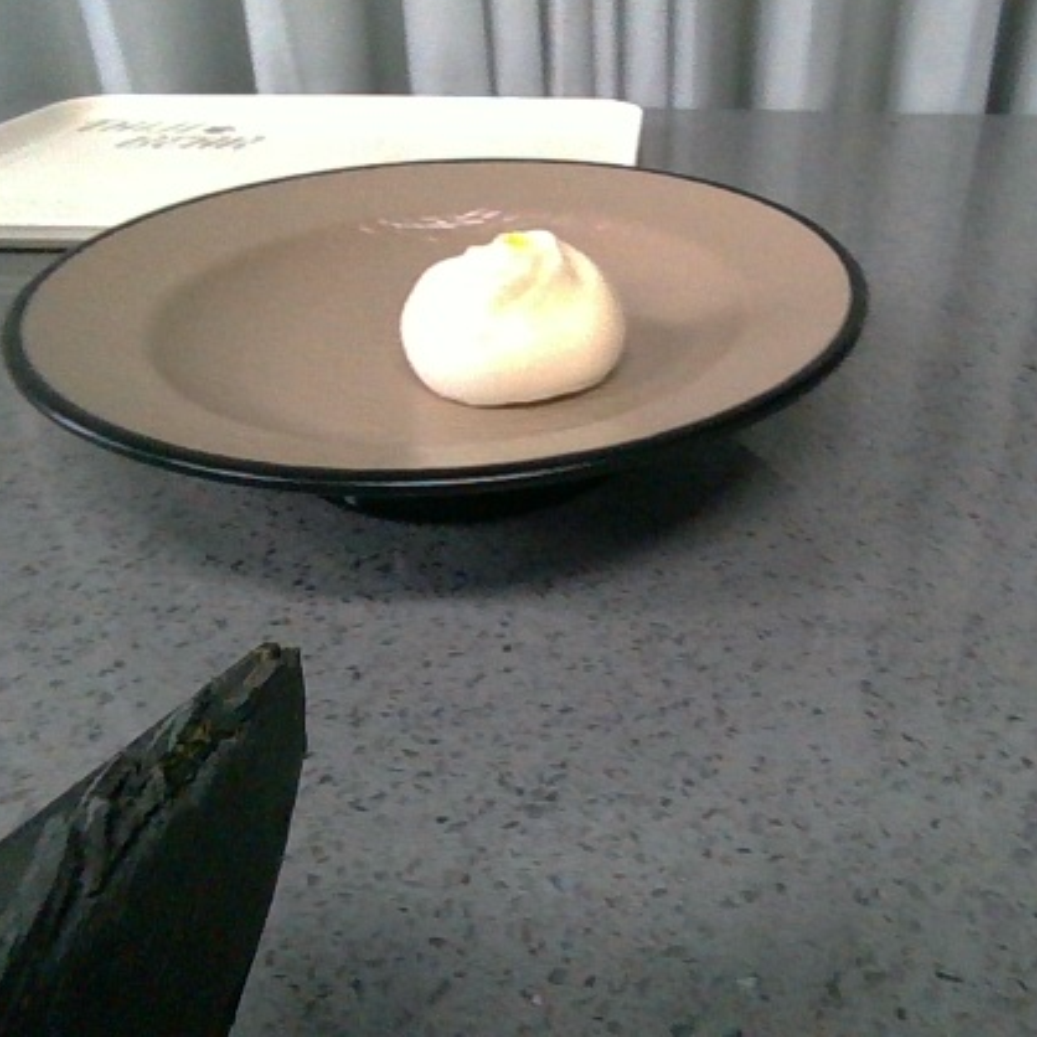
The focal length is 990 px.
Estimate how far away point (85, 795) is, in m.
0.075
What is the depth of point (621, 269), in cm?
32.5
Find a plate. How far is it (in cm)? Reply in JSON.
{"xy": [214, 341], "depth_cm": 27.6}
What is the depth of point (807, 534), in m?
0.247
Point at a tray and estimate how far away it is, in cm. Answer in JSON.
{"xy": [38, 182], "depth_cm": 51.3}
